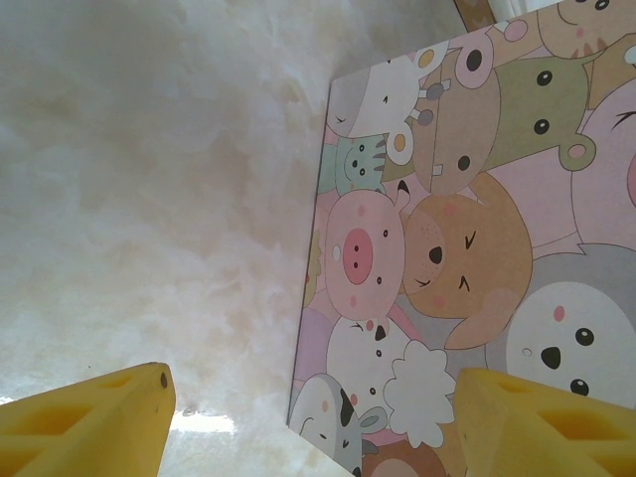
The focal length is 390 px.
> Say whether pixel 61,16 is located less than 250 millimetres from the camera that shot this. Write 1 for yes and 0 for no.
1
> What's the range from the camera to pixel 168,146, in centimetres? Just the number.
17.6
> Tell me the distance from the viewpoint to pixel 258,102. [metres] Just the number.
0.204
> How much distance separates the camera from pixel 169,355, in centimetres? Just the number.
18.4
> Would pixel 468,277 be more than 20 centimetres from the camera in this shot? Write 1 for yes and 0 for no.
0
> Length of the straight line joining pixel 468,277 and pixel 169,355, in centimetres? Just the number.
13.8
